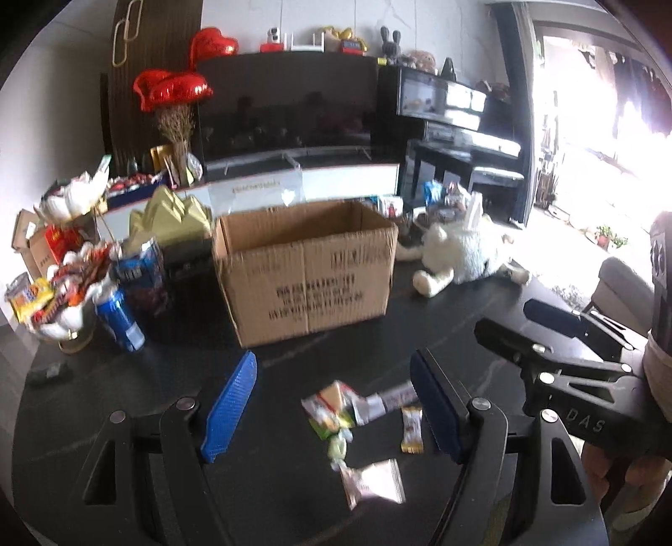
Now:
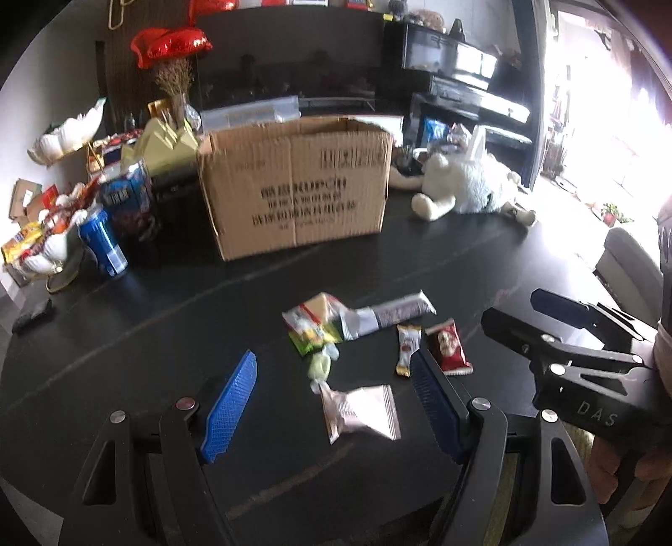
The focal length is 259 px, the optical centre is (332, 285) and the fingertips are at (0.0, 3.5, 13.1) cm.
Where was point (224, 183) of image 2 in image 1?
[242, 284]
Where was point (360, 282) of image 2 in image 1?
[369, 367]
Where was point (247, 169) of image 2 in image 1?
[263, 272]
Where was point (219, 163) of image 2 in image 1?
[236, 267]
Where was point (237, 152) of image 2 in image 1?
[253, 258]
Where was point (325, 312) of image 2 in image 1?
[340, 402]
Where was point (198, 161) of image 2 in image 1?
[217, 266]
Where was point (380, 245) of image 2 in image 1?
[384, 327]
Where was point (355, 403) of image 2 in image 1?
[368, 478]
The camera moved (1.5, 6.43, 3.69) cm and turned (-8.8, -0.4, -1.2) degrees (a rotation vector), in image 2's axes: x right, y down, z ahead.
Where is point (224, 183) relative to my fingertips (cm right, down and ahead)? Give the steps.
In image 1: (242, 284)
Lens distortion: too large to triangulate
Depth ≈ 25.0 cm
Right of the camera ≈ -11.8 cm
Down from the camera ≈ -11.2 cm
Offset = (right, down, depth) − fingertips = (-11.8, -11.2, 25.0) − (0.0, 3.5, 13.1) = (-11.8, -14.7, 11.9) cm
Between the fingers? no
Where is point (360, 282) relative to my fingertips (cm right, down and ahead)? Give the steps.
In image 1: (369, 367)
Lens distortion: too large to triangulate
Depth ≈ 31.2 cm
Right of the camera = (x − centre x) × depth / focal length = (360 − 332) × 31.2 / 259 = 3.4 cm
Down from the camera = (y − centre y) × depth / focal length = (282 − 285) × 31.2 / 259 = -0.4 cm
Offset = (right, down, depth) − fingertips = (3.4, -0.4, 31.2) − (0.0, 3.5, 13.1) = (3.4, -3.9, 18.1) cm
Between the fingers? no
